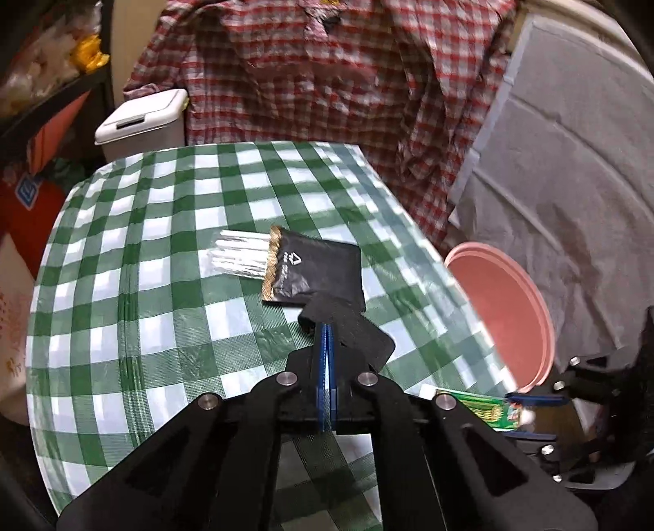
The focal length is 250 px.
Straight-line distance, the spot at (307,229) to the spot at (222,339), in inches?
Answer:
roughly 5 in
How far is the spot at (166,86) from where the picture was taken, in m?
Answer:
roughly 0.41 m
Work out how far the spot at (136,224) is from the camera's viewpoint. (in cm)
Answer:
roughly 21 cm
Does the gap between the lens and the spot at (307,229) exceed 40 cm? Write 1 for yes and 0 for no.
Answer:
0
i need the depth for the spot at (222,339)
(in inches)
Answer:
roughly 7 in
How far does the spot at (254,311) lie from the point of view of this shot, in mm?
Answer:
roughly 188 mm
